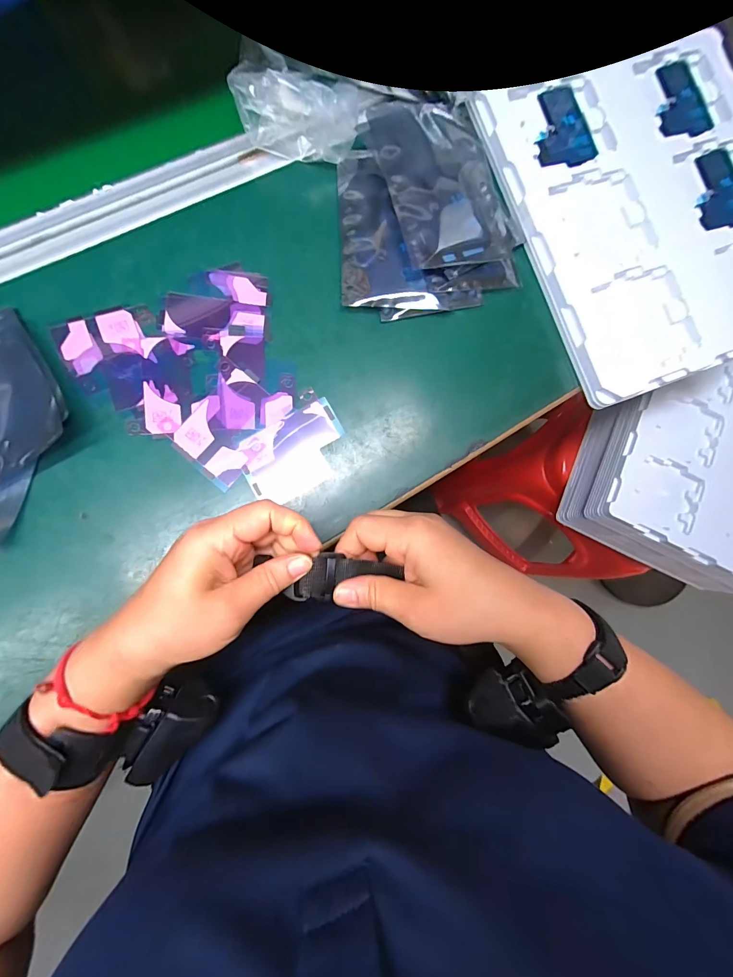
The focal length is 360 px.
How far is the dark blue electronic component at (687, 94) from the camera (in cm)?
35.3
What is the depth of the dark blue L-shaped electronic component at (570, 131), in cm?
33.6
